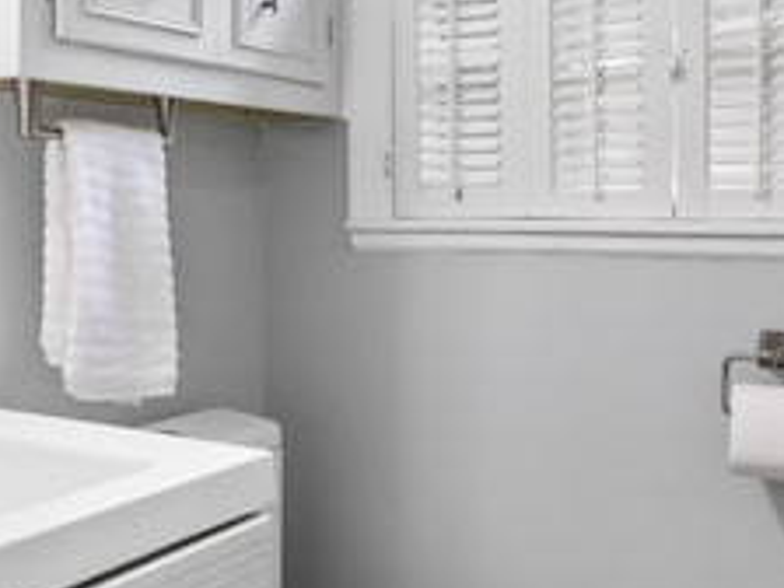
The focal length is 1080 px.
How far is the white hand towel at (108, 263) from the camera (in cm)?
138.2
